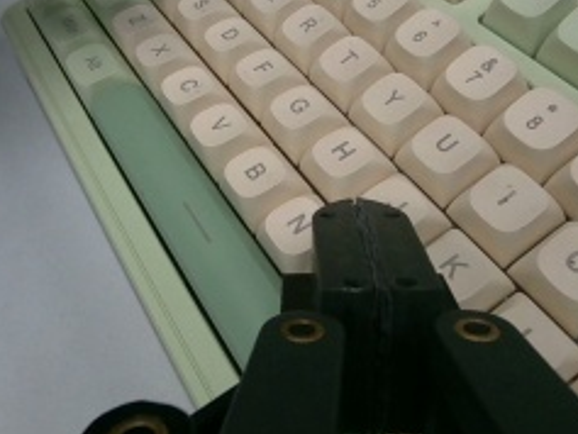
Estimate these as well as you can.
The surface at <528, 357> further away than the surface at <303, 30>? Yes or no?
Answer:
No
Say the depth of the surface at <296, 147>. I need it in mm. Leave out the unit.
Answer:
130
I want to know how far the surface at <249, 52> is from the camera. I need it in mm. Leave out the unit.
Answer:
150
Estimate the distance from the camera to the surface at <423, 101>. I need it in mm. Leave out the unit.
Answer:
126
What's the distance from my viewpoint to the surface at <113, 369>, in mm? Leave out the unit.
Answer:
139
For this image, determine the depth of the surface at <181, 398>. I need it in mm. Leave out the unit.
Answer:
131
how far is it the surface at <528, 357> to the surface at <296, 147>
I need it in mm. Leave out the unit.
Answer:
82
